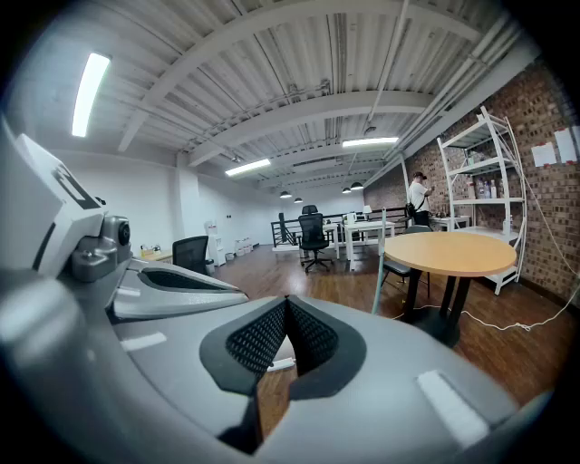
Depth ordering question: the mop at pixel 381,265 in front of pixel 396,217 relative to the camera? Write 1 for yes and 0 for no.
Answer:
1
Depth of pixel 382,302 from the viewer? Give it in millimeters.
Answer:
1305 mm
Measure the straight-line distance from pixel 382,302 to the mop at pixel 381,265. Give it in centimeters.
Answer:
88.1 cm
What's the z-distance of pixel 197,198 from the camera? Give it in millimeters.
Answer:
3041 mm
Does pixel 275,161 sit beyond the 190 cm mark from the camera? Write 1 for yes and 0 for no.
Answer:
1
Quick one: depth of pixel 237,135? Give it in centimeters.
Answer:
223.3 cm
